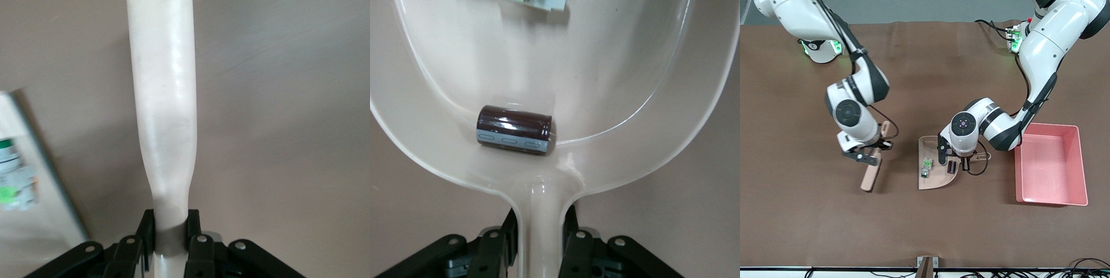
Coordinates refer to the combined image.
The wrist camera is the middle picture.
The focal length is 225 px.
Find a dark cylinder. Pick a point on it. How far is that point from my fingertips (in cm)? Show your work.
Where the fingertips would meet: pixel (542, 226), depth ≈ 16.4 cm
Dark cylinder: pixel (514, 129), depth ≈ 16.9 cm
Ahead = object depth - fingertip depth = 16.9 - 16.4 = 0.5 cm
Right of the fingertips ≈ -2.2 cm
Down from the fingertips ≈ -7.1 cm
Total distance = √(ahead² + right² + down²) = √(0.5² + (-2.2)² + (-7.1)²) = 7.4 cm
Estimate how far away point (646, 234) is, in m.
0.209
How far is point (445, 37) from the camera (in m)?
0.171
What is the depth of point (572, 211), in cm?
14.9
